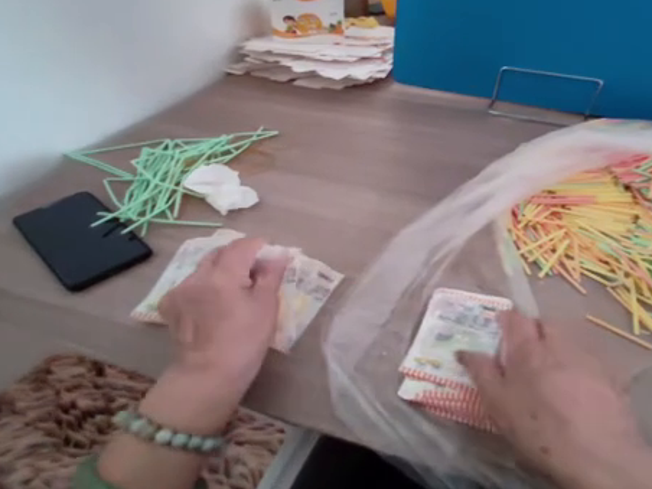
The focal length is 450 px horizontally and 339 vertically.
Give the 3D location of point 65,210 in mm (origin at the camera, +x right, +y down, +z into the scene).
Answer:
(-280, -56, 555)

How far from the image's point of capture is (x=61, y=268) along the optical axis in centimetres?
49.9

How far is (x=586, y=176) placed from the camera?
44.6cm

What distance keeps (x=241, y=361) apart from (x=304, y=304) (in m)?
0.103

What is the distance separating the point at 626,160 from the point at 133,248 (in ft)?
1.747

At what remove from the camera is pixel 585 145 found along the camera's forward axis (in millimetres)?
409

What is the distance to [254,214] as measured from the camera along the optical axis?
523mm

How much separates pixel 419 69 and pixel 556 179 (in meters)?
0.377

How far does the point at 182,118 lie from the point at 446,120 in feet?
1.307

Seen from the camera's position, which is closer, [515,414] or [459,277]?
[515,414]

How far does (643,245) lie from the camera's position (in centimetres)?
39.3

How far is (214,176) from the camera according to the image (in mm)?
552

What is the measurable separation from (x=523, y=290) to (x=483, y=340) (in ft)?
0.252

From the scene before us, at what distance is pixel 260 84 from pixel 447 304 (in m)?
0.611

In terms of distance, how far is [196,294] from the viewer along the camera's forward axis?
0.348 meters

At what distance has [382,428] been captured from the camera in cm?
34.6

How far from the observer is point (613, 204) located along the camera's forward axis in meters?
0.427

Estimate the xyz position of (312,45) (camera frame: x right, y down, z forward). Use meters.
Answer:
(-0.026, -0.460, 0.740)

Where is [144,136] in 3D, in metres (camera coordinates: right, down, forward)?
(-0.252, -0.207, 0.673)
